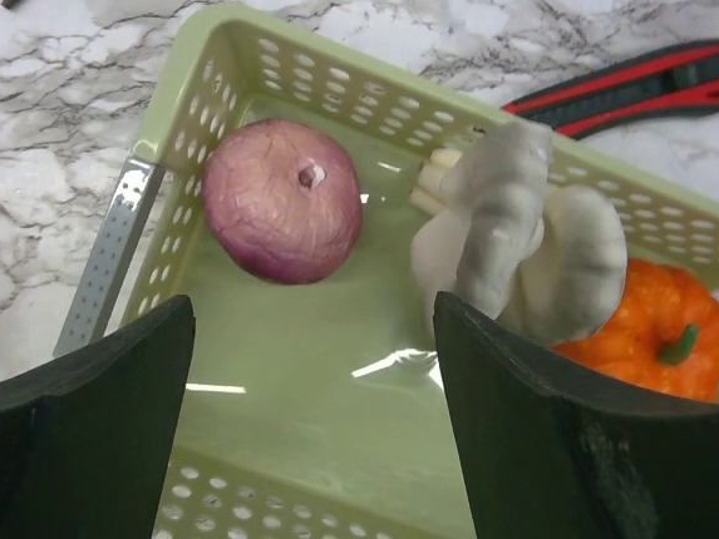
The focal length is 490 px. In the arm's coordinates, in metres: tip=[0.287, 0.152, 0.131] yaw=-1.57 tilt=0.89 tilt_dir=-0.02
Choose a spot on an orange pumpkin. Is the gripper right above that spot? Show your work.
Orange pumpkin: at (661, 344)
Going straight down, the gripper lands at: (315, 287)
Error right in the image ≈ 0.155 m
Error up in the image ≈ -0.027 m
Image right, in the arm's axes = (cos(yaw), sin(yaw)) = (cos(-1.57), sin(-1.57)) = (0.001, -1.000)
Image up, in the arm's axes = (-sin(yaw), cos(yaw)) = (1.000, 0.001)
Move = error right × image right + error up × image up = 0.155 × (0.001, -1.000) + (-0.027) × (1.000, 0.001) = (-0.027, -0.155) m
New position = tip + move = (0.287, 0.152) + (-0.027, -0.155) = (0.260, -0.003) m
Distance to move = √((-0.027)² + (-0.155)²) = 0.157 m
Lined up (within 0.02 m)? 0.157 ≥ 0.02, so no
